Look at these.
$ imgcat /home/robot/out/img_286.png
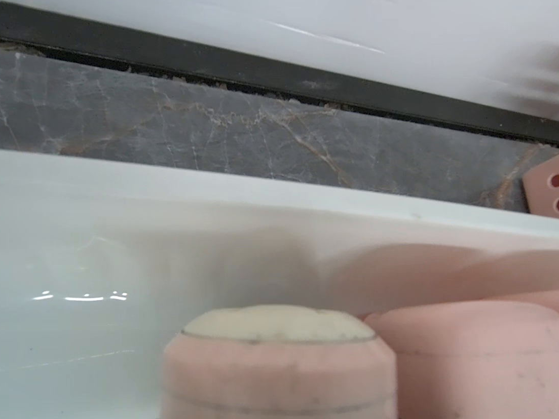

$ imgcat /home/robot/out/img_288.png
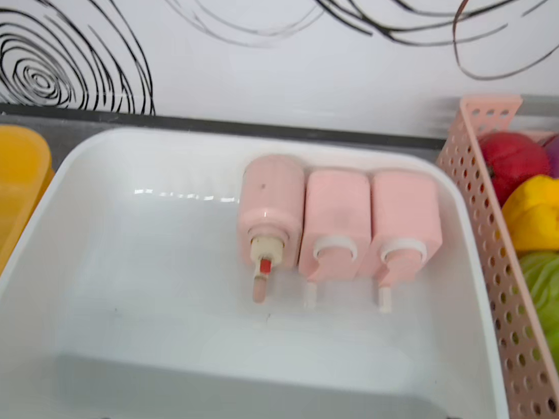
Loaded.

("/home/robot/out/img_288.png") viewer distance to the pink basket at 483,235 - 29 cm
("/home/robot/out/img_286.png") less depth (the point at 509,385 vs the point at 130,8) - the point at 509,385
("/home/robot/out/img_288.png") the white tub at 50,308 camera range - 27 cm
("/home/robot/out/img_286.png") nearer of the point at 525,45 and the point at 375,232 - the point at 375,232
